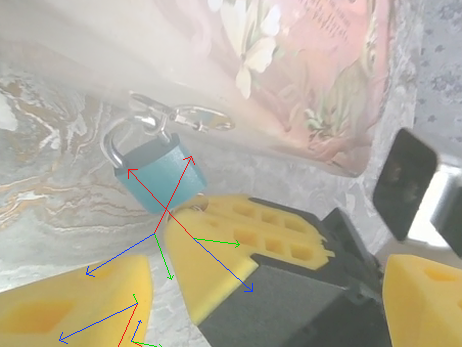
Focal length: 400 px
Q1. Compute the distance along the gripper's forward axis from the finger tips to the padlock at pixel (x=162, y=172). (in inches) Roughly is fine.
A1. 2 inches in the pointing direction.

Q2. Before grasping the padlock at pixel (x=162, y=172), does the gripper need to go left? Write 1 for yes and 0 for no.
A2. 1

